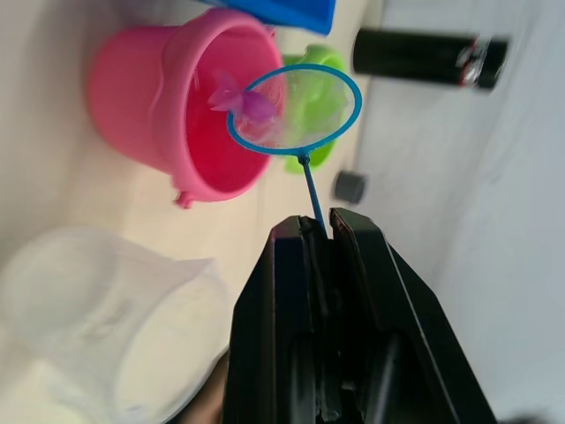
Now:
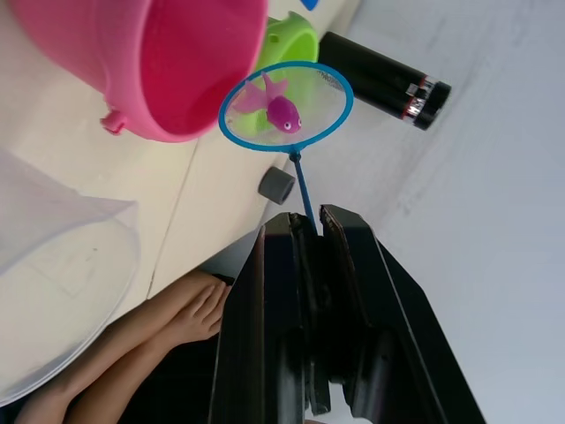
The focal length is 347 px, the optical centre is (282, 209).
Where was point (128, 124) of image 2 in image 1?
[195, 198]
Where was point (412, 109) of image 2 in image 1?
[469, 75]
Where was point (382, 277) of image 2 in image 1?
on the gripper
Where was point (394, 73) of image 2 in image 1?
[438, 50]
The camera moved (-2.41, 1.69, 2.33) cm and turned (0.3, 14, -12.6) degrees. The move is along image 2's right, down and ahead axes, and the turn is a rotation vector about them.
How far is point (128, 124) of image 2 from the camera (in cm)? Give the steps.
Same point in image 1: (195, 198)
Lens distortion: small
With the camera's turn undone = (195, 198) rotated by (-0.3, -14, 12.6) degrees = (103, 168)
Shift in y = 168 - 124 = 44 px
Pixels from centre = 168 - 209 = -41 px
Depth = (focal length · move down - pixels from centre · move ahead) / shift = (347 · 1.69 - (-41) · 2.33) / 44 = (586.43 - (-95.53)) / 44 = 681.96 / 44 = 15.5 cm
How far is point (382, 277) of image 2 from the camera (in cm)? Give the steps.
Same point in image 1: it moves with the camera, so can't triangulate
Depth ≈ 6.4 cm
